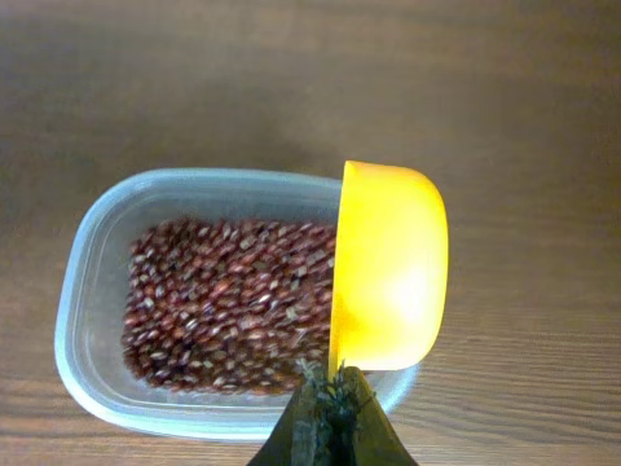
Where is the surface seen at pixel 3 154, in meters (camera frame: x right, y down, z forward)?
(-0.197, -0.050, 0.282)

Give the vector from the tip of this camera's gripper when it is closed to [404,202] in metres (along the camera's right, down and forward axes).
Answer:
(0.019, -0.043, 0.016)

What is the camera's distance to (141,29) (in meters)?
0.318

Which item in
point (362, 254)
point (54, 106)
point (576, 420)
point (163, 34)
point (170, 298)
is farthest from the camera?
point (163, 34)

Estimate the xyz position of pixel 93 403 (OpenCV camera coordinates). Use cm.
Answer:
(-8.8, 7.0, 17.7)

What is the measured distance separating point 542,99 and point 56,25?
0.376 meters

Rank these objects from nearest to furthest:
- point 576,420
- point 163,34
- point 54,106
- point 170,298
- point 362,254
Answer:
point 362,254
point 170,298
point 576,420
point 54,106
point 163,34

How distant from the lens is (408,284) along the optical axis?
0.103 m

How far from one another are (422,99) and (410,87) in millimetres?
13

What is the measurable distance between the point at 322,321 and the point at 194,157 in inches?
5.75

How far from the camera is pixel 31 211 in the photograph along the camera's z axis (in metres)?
0.272

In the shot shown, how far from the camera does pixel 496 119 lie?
0.319 m

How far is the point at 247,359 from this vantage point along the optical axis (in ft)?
0.727

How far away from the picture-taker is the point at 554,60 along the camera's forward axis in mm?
342

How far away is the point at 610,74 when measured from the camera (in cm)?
34.2

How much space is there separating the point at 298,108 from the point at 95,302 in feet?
0.615

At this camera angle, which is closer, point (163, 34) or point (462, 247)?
point (462, 247)

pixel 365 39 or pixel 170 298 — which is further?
pixel 365 39

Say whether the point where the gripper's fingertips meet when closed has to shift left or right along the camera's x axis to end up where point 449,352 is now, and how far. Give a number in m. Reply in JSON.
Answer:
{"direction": "right", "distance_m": 0.083}

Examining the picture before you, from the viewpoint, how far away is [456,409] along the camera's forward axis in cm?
25.3

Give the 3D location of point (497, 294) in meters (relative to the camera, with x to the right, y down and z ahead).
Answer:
(0.127, 0.042, 0.277)

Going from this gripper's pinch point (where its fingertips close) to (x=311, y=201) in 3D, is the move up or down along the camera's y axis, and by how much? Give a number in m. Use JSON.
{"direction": "up", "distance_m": 0.051}

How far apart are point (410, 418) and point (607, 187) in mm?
233

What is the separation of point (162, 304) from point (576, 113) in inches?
13.37

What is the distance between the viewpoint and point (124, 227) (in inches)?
8.27

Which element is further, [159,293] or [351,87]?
[351,87]

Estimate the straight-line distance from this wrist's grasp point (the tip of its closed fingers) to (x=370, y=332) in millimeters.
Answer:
16
